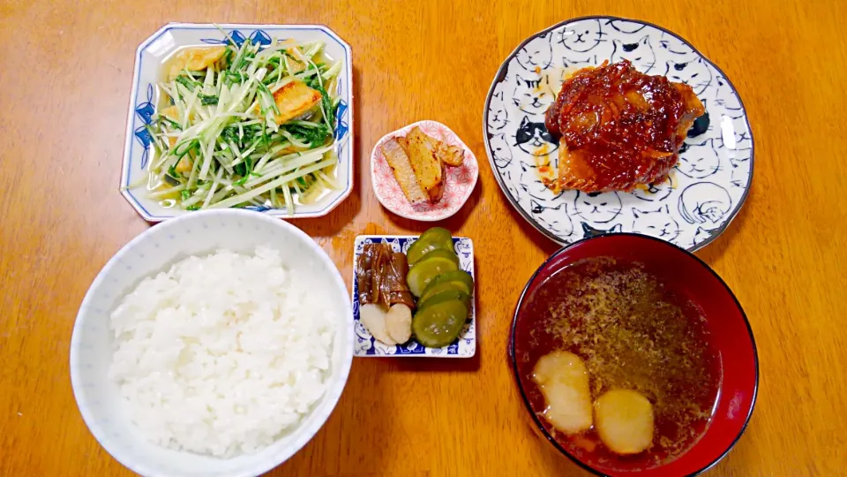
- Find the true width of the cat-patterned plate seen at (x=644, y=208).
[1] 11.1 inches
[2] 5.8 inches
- 2
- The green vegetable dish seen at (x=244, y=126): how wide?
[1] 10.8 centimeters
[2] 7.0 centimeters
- 1
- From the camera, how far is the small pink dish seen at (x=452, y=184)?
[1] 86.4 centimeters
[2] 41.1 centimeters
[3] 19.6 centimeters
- 2
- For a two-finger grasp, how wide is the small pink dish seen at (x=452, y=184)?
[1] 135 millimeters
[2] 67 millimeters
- 2
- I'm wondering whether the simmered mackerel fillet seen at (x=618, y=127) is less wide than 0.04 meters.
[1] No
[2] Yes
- 1
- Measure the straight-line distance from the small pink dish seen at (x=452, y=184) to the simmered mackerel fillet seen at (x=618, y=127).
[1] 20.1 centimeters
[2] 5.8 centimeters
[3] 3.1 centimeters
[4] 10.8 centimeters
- 4
